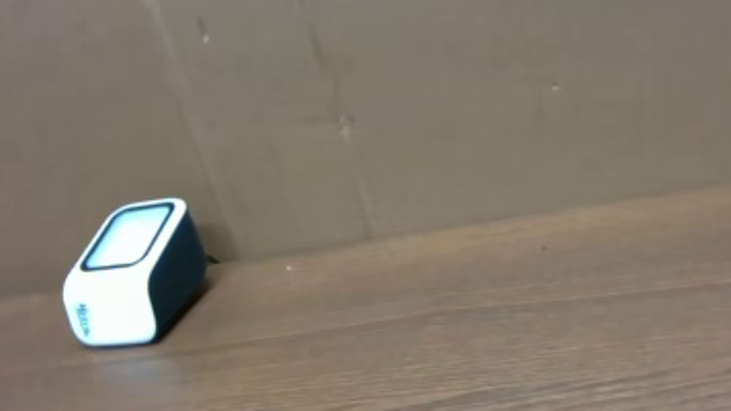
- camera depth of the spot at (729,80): 54.2 cm
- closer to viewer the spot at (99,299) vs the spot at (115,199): The spot at (99,299)
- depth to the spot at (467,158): 61.6 cm
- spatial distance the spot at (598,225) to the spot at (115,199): 48.7 cm
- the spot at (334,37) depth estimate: 59.9 cm
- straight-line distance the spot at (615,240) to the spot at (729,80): 16.7 cm
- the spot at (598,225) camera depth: 56.6 cm
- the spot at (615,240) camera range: 53.4 cm
